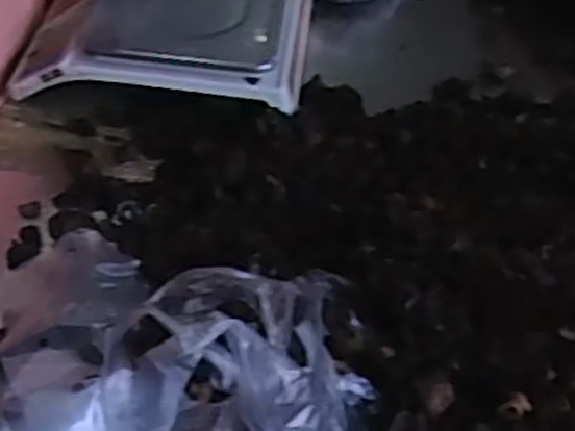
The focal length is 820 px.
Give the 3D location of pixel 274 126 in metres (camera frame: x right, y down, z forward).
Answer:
(-0.015, -0.096, 0.886)

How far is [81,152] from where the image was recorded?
0.912 meters

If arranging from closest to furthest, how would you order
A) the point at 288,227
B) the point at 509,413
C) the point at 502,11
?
1. the point at 509,413
2. the point at 288,227
3. the point at 502,11

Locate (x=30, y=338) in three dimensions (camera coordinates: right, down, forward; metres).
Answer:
(-0.213, 0.103, 0.661)

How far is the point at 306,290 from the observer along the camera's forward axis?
659mm

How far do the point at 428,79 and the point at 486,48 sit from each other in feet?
0.420

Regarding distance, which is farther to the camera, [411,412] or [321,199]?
[321,199]

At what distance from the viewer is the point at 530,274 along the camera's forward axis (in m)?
0.668

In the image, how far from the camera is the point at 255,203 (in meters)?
0.797

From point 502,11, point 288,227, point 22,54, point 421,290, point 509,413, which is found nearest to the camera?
point 509,413

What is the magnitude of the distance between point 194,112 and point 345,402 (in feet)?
1.433

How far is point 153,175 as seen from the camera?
2.930 feet

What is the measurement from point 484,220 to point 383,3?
59.2cm

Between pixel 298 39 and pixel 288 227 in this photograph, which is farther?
pixel 298 39

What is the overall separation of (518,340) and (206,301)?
0.236m

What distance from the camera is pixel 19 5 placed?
998 mm

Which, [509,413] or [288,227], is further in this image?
[288,227]

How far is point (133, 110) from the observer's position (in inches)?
38.13

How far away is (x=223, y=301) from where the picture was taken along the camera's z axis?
0.653 meters

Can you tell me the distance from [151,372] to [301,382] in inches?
4.03

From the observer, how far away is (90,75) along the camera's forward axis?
901 millimetres

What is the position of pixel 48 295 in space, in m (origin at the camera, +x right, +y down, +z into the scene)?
(-0.210, 0.070, 0.702)

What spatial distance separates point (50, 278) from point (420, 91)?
53.6cm
